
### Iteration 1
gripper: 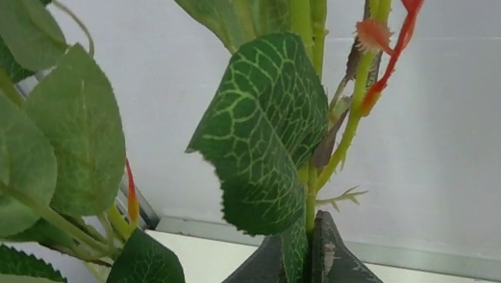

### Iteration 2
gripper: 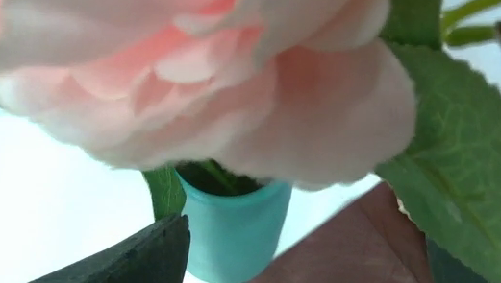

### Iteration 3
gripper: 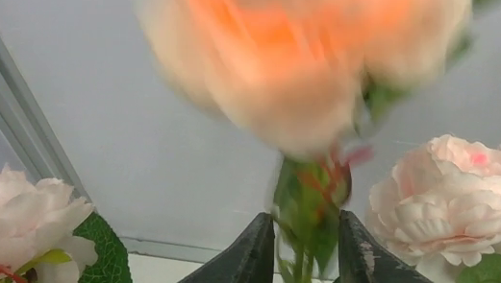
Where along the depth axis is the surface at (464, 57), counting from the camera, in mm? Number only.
316
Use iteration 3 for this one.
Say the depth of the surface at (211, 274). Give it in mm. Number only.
90
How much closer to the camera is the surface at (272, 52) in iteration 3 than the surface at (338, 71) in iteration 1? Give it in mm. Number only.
192
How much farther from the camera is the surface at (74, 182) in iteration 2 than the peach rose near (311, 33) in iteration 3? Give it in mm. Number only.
327
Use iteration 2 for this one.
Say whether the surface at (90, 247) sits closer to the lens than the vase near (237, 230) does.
No.
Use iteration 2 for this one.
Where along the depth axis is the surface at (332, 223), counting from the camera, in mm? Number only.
417
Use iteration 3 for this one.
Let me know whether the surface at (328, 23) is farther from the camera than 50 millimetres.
Yes.
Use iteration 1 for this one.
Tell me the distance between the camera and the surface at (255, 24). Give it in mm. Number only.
99
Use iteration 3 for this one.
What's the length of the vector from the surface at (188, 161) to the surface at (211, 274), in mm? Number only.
384
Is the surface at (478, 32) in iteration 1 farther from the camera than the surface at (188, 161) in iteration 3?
No.
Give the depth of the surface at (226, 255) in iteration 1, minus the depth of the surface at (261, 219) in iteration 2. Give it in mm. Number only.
230
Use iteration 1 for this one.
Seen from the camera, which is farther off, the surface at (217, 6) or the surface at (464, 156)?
surface at (464, 156)
